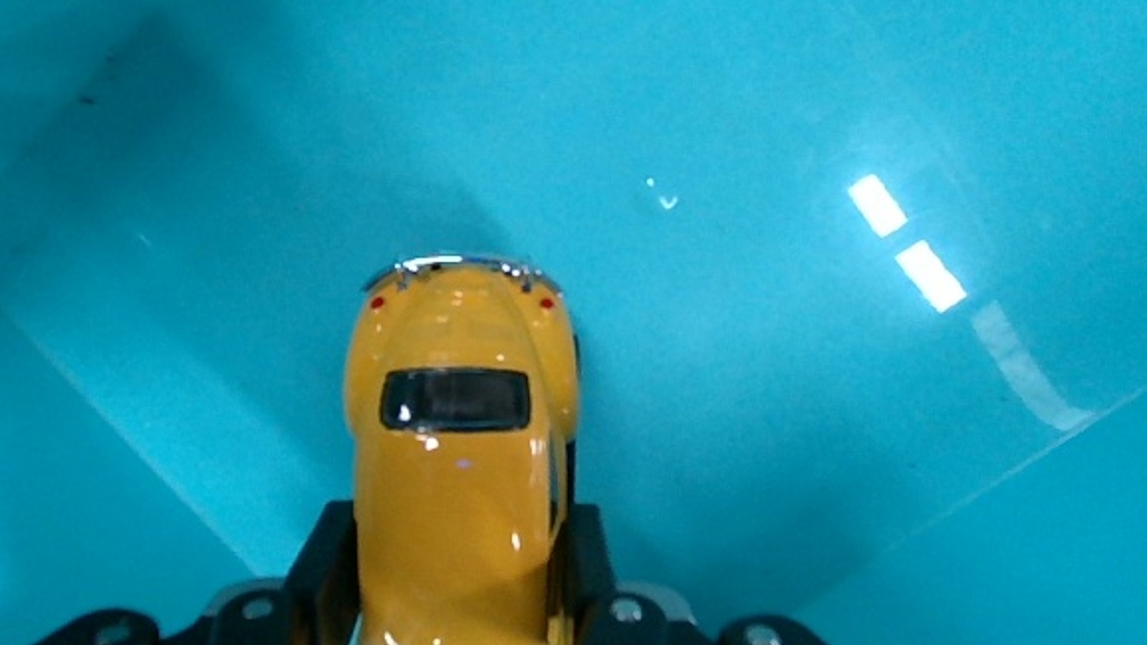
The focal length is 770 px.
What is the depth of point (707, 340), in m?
0.19
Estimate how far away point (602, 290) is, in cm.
18.6
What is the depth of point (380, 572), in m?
0.13
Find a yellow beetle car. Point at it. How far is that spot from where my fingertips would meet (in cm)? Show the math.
Where the fingertips would meet: at (466, 548), depth ≈ 16.4 cm
Yellow beetle car: at (461, 376), depth ≈ 13.5 cm
Forward = object depth - fingertip depth = 13.5 - 16.4 = -2.9 cm
Right of the fingertips ≈ 0.1 cm
Down from the fingertips ≈ -4.1 cm
Total distance = √(forward² + right² + down²) = √((-2.9)² + 0.1² + (-4.1)²) = 5.0 cm
